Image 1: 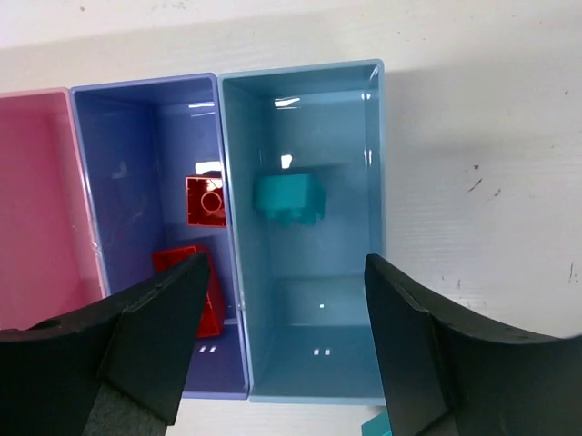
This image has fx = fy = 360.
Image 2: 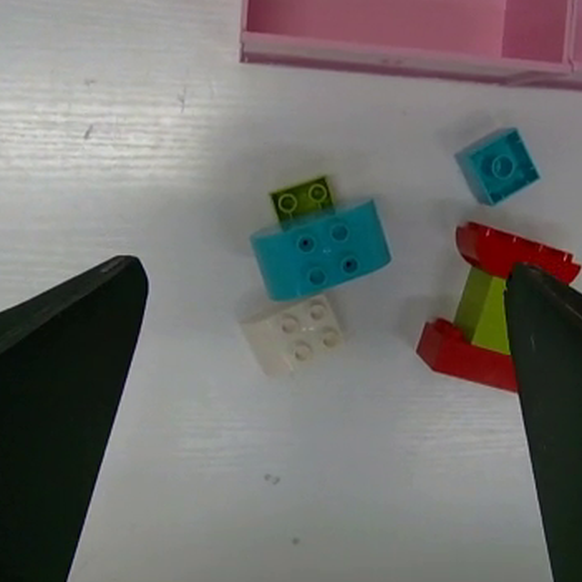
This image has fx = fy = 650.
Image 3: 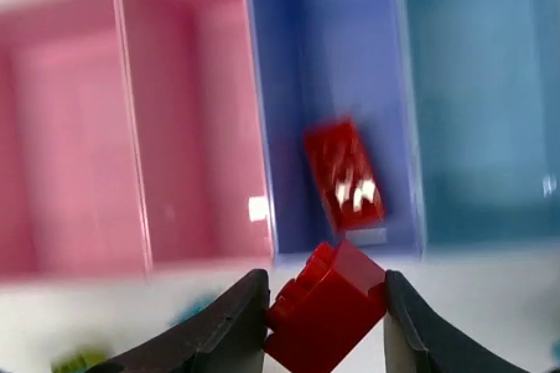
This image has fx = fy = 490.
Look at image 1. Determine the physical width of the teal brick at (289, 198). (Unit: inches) About 1.2 inches across.
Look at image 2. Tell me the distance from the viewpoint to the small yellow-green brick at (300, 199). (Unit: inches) Maybe 13.3 inches.
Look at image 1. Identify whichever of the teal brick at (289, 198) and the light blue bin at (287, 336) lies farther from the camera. My answer is the light blue bin.
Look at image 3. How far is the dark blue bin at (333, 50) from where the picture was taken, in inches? Roughly 11.9 inches from the viewpoint.
